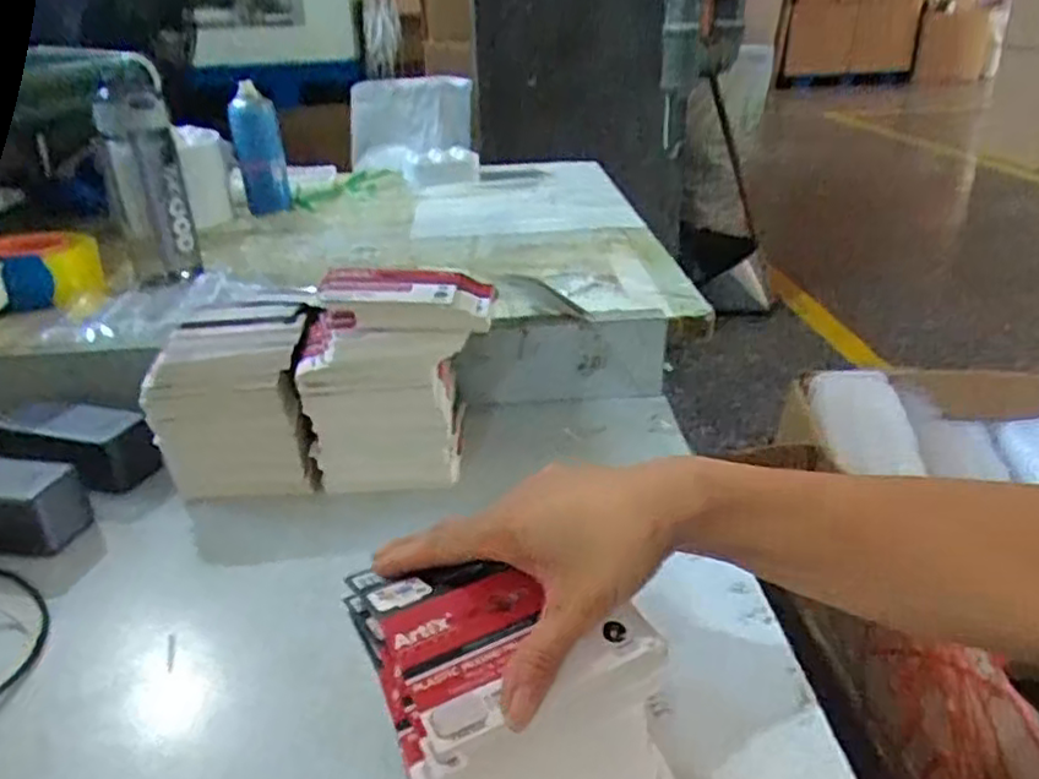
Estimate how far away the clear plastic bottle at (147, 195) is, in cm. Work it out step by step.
Opposite edges: (120, 83), (168, 284)
Real size: about 23.1 cm
Apparent size = sqrt((168 - 120)^2 + (284 - 83)^2) = 207 px
Focal length: about 780 px
Depth = focal length * real size / apparent size = 780 * 23.1 / 207 = 87.0 cm
